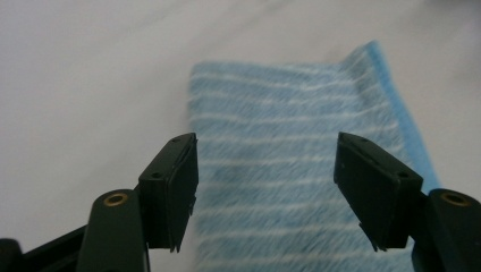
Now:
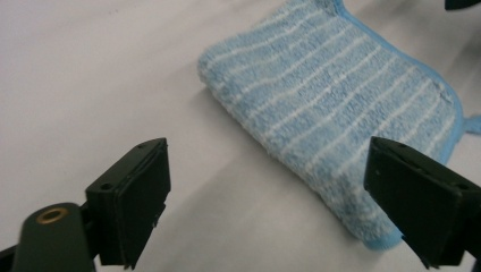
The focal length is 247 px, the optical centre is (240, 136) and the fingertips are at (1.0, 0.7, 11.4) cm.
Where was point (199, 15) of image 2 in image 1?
[229, 25]
